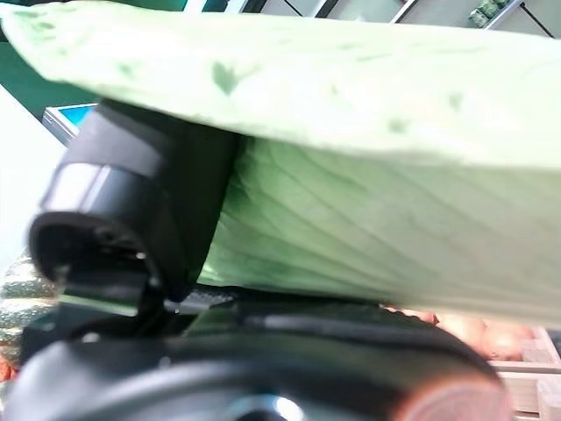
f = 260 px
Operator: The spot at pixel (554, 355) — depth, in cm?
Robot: The depth is 29.9 cm.
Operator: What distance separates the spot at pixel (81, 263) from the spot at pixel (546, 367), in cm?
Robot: Best guess: 47.8 cm.
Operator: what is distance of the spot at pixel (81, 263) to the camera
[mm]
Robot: Estimated at 58 mm.
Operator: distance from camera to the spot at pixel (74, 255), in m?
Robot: I'd estimate 0.058 m.
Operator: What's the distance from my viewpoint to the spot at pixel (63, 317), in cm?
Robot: Maybe 5.3 cm.
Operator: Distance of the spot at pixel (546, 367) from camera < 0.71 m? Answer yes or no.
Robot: Yes
